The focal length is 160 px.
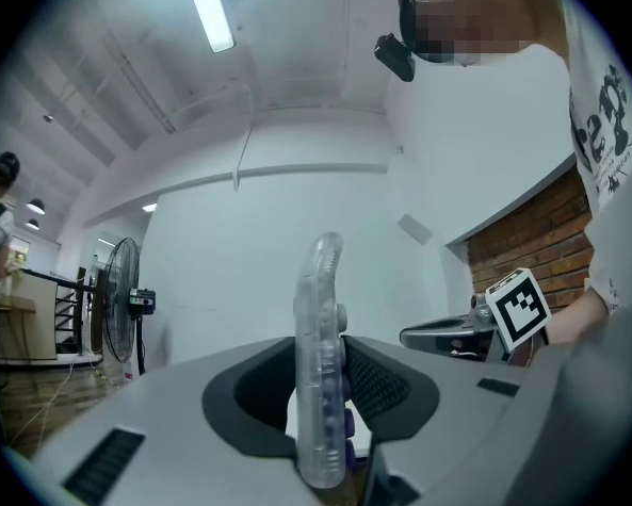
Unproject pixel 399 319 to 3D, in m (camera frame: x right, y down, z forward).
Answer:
(0.521, 0.412, 0.893)

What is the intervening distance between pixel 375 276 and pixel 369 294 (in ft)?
0.411

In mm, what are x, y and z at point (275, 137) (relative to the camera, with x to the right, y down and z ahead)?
(-398, -1133, 1378)

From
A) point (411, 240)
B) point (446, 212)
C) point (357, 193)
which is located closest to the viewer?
point (446, 212)

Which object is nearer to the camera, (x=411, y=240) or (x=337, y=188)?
(x=411, y=240)

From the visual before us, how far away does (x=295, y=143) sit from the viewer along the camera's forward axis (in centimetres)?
133.1

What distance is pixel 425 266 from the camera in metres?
0.964

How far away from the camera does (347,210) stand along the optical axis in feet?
3.765

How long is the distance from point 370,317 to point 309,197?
3.116 feet

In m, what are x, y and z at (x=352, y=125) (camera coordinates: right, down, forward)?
(0.366, -1.328, 1.403)

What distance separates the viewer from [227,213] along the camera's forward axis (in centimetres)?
119.2

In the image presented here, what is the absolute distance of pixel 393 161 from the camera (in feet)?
3.698

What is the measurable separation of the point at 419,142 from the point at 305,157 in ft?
3.096

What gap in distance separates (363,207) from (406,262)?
0.504 m

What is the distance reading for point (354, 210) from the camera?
1145 millimetres

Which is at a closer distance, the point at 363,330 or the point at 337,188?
the point at 363,330

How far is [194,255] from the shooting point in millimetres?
1099

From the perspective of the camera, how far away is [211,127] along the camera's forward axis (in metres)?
1.570

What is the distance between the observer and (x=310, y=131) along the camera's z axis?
138.2cm

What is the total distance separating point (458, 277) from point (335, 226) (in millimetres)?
877

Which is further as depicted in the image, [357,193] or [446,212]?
[357,193]

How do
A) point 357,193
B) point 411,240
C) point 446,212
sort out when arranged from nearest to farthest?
1. point 446,212
2. point 411,240
3. point 357,193

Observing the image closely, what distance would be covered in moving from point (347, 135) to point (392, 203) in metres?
0.832
